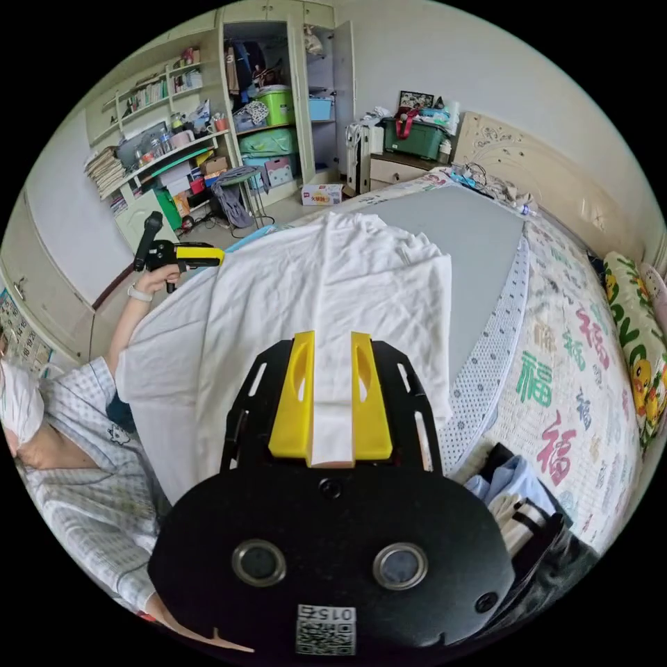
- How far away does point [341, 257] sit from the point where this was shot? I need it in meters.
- The depth is 0.374 m.
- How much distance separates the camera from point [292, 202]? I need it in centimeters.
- Looks like 177.6 cm.
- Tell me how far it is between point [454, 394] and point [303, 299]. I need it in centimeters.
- Roughly 26.8 cm.
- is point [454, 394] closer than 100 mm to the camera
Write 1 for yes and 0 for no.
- 0
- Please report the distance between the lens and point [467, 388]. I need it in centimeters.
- 23.5 cm from the camera.
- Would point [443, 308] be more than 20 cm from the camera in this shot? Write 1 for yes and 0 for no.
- 1
